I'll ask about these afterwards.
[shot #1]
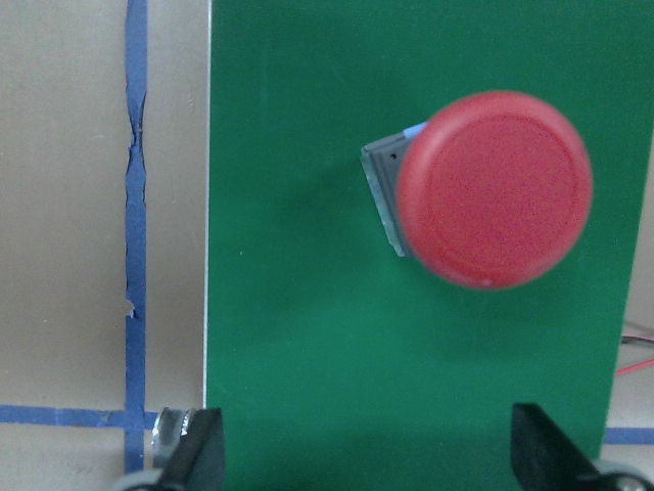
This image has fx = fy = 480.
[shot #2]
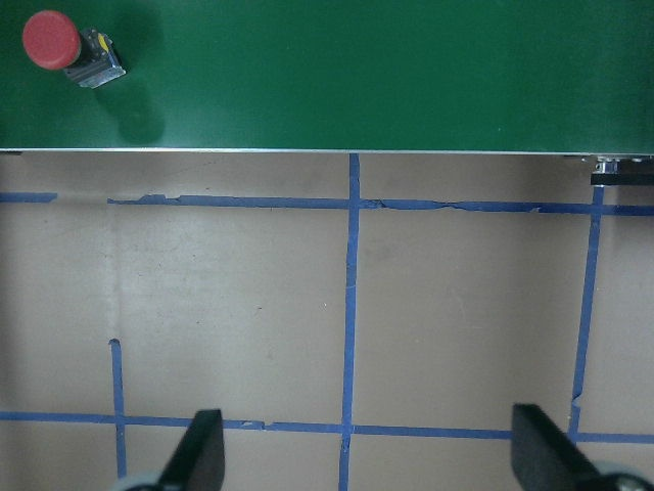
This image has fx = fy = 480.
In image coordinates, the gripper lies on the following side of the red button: right.
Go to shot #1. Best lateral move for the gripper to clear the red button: left.
